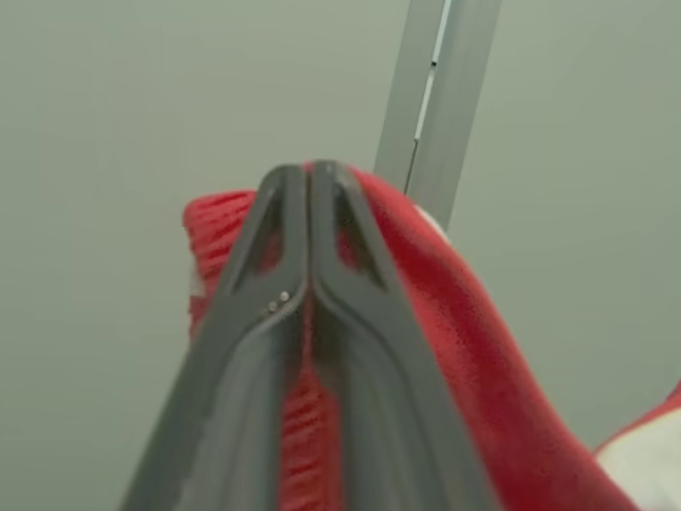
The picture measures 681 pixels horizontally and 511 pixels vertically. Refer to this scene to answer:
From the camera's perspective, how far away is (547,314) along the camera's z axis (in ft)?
2.138

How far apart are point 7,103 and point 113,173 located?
0.280ft

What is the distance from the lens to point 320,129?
0.529m

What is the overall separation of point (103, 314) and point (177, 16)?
222 millimetres

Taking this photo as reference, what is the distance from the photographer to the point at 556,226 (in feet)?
2.069

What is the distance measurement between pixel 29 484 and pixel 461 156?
1.363 ft

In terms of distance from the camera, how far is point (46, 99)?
1.478ft

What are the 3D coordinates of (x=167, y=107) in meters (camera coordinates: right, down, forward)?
(-0.123, -0.105, 0.482)

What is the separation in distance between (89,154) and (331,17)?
0.206m

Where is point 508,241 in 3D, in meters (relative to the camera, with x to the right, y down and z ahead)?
(0.143, -0.013, 0.617)

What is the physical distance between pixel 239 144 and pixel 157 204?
74mm

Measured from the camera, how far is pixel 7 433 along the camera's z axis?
503 mm

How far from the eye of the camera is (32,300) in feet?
1.587

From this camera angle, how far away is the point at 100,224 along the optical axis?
48.7cm

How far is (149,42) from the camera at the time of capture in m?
0.465

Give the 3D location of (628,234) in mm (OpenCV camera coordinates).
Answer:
(260, -21, 661)

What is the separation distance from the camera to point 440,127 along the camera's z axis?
56.4cm
